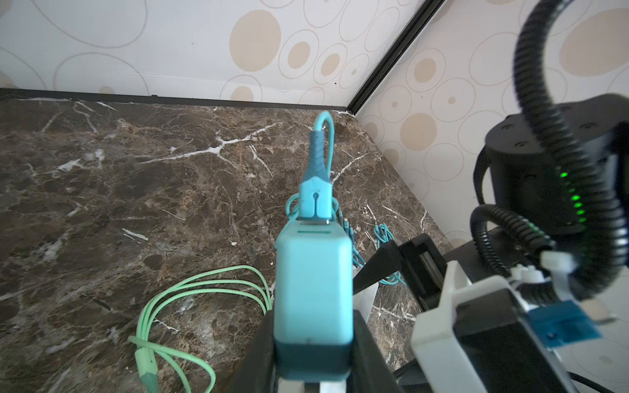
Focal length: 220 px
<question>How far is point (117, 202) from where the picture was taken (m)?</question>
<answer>I'd say 0.243m.</answer>
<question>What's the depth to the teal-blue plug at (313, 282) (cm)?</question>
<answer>I'd estimate 7.0cm.</answer>
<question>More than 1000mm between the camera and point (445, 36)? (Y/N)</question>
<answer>N.</answer>
